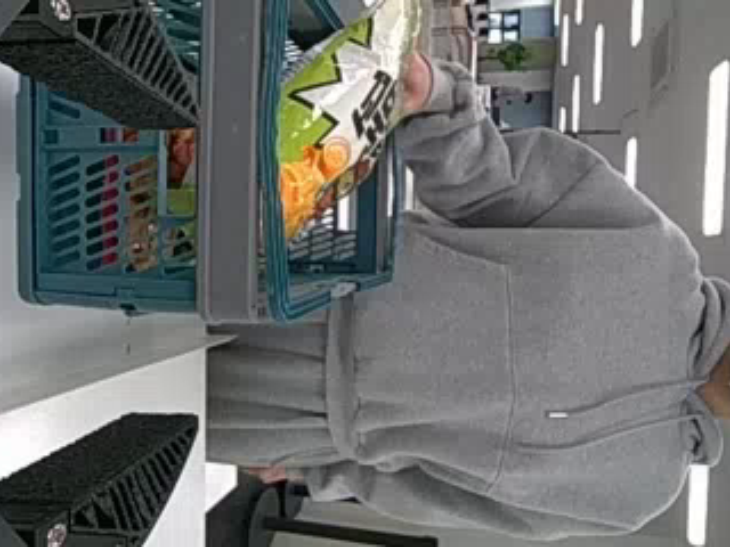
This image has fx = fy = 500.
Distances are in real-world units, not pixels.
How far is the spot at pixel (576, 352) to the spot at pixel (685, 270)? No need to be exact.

~234 mm

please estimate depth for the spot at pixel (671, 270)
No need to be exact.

~779 mm

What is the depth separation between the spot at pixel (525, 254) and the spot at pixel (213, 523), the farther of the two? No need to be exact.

~1264 mm

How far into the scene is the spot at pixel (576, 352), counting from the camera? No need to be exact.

~767 mm

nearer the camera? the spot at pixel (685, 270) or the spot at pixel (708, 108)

the spot at pixel (685, 270)

